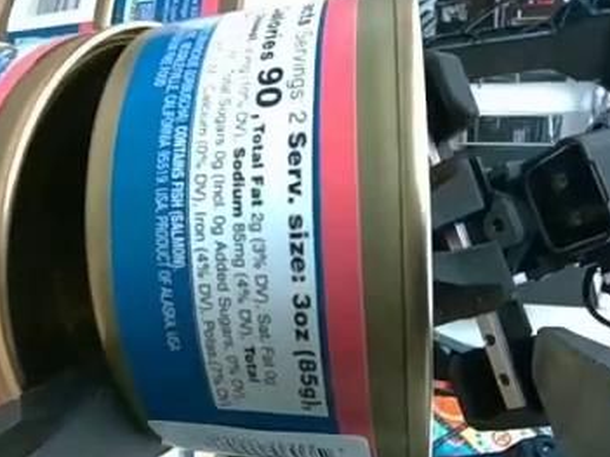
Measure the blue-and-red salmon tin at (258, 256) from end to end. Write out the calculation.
Actual size ≈ 6.8 cm
Edges: (252, 11), (264, 456)
Apparent size = √((264 - 252)² + (456 - 11)²) = 445 px
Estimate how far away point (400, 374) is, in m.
0.072
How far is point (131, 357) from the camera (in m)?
0.078
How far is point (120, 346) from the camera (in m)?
0.078
